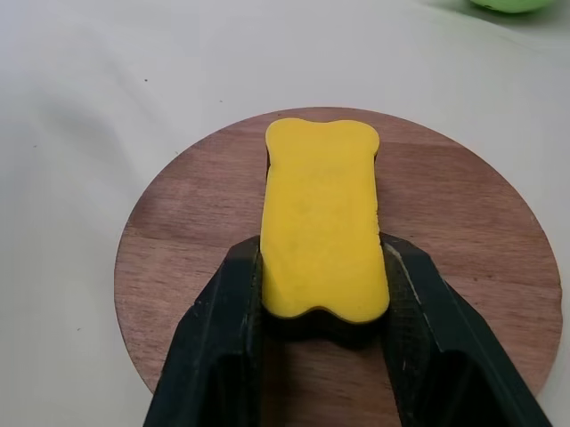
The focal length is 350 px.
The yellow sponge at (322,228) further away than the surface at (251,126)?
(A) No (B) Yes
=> (A) No
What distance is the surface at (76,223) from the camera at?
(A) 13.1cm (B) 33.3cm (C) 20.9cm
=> (A) 13.1cm
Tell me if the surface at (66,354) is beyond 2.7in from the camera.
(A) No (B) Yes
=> (B) Yes
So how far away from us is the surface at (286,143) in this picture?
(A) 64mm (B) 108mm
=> (B) 108mm
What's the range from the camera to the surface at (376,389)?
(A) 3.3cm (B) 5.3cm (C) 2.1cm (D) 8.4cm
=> (D) 8.4cm
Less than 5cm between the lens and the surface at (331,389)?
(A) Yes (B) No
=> (B) No
